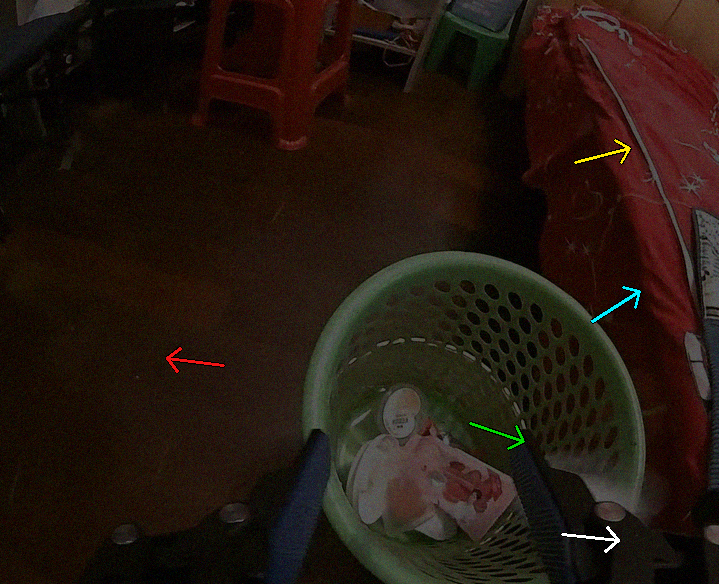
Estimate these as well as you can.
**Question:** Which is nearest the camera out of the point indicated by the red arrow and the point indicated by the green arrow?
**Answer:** point indicated by the green arrow

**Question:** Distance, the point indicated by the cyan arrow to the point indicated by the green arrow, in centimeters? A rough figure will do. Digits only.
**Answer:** 31

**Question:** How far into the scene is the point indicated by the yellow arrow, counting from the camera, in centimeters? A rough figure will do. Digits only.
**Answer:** 42

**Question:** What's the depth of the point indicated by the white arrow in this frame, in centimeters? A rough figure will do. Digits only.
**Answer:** 5

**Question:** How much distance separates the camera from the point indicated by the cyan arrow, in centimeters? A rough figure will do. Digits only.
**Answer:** 31

